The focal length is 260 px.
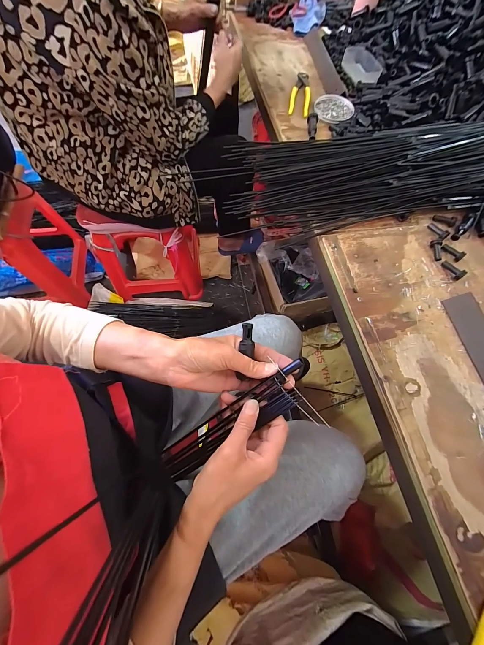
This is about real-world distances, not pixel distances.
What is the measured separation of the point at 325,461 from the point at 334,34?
108.5 cm

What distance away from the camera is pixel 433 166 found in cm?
46.6

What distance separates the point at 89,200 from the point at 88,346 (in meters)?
0.55

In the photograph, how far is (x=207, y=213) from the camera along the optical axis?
1.27 meters

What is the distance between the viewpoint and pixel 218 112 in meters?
0.83

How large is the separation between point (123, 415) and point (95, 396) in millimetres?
53

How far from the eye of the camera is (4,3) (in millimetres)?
393

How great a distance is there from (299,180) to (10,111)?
61.9 centimetres

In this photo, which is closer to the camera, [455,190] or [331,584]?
[455,190]

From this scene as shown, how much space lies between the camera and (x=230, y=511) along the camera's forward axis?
0.36 m

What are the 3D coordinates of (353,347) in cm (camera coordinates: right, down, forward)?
(17.6, 3.9, 40.7)

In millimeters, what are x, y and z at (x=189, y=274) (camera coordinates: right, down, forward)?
(-227, -210, 1119)

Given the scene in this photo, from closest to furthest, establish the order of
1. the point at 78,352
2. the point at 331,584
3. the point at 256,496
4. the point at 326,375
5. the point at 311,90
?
the point at 78,352
the point at 256,496
the point at 331,584
the point at 311,90
the point at 326,375

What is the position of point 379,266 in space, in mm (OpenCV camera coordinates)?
(235, -96, 440)

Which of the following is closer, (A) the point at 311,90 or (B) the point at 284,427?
(B) the point at 284,427

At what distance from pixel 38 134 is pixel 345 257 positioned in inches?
27.37

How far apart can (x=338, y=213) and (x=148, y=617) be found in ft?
1.93

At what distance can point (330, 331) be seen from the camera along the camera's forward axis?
1.12 meters

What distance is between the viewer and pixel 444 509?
30.0cm

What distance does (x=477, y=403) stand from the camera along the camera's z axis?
354mm

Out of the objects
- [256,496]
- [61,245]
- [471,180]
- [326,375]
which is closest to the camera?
[256,496]

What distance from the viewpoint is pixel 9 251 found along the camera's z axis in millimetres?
812

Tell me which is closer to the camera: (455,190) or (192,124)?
(455,190)
